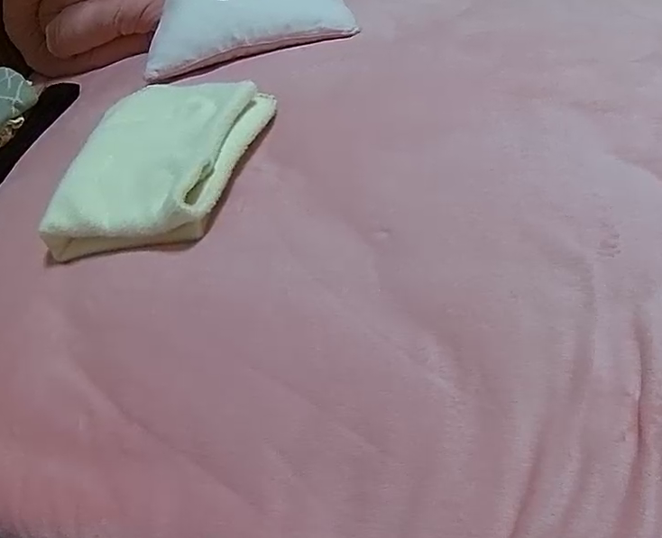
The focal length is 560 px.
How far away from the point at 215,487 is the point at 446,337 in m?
0.257

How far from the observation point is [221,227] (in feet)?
2.323

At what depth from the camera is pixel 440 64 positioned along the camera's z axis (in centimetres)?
86.2

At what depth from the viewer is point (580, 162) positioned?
24.26 inches

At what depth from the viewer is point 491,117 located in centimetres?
72.1

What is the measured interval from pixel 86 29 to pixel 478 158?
1120 mm

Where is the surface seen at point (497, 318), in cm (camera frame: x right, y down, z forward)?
(15.4, 4.5, 50.0)

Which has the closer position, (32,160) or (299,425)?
(299,425)

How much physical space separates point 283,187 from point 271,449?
1.174ft

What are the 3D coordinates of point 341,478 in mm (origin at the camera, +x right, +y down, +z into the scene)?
(5, 177, 455)

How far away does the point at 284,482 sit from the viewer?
0.467 metres

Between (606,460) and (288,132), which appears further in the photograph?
(288,132)

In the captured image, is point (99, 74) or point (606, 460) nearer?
point (606, 460)

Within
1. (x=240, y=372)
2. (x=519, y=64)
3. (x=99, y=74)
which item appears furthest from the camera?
(x=99, y=74)

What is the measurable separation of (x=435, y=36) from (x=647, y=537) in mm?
872

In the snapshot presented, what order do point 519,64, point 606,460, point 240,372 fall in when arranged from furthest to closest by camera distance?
point 519,64, point 240,372, point 606,460

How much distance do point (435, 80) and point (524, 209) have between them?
0.341 m

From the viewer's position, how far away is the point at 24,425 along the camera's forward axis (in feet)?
1.933

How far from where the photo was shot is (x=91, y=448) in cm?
54.5

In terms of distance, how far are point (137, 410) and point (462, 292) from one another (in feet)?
1.179

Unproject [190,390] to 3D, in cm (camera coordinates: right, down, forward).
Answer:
(-14.9, 11.8, 55.8)

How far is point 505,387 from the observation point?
45.3 cm

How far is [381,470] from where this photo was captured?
446 mm
